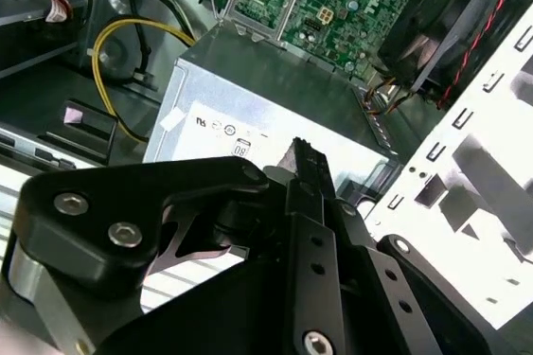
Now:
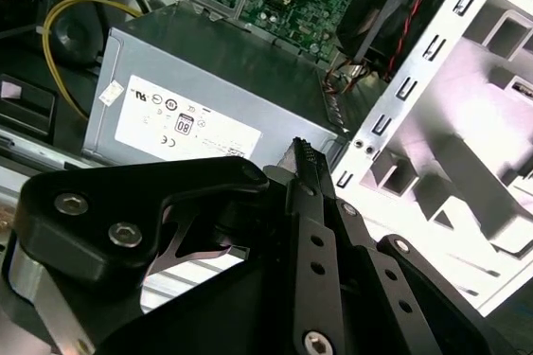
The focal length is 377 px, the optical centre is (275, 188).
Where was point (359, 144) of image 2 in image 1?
[412, 169]
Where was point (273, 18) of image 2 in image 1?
[311, 38]
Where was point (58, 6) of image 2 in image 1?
[106, 28]
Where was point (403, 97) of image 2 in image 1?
[459, 127]
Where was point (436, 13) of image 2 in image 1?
[497, 49]
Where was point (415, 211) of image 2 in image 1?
[442, 223]
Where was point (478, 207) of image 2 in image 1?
[512, 223]
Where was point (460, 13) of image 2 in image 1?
[520, 49]
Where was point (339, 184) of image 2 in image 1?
[390, 206]
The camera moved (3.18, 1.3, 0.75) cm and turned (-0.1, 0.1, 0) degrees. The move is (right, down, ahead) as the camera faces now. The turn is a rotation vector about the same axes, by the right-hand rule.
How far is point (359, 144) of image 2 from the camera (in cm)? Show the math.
Same point in image 1: (412, 169)
Lens distortion: small
Corrected for the turn = (412, 169) rotated by (0.1, -0.1, 0) degrees = (411, 168)
Disparity in x = 411 - 359 = 52 px
Pixels from centre = 411 - 275 = 136 px
Depth = (focal length × move right - pixels from centre × move ahead) / disparity = (377 × 3.18 - 136 × 0.75) / 52 = (1198.86 - 102) / 52 = 1096.86 / 52 = 21.1 cm
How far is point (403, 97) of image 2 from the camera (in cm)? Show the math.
Same point in image 1: (459, 127)
Lens distortion: small
Corrected for the turn = (459, 127) rotated by (0.1, -0.1, 0) degrees = (458, 126)
Disparity in x = 458 - 403 = 55 px
Pixels from centre = 458 - 275 = 183 px
Depth = (focal length × move right - pixels from centre × move ahead) / disparity = (377 × 3.18 - 183 × 0.75) / 55 = (1198.86 - 137.25) / 55 = 1061.61 / 55 = 19.3 cm
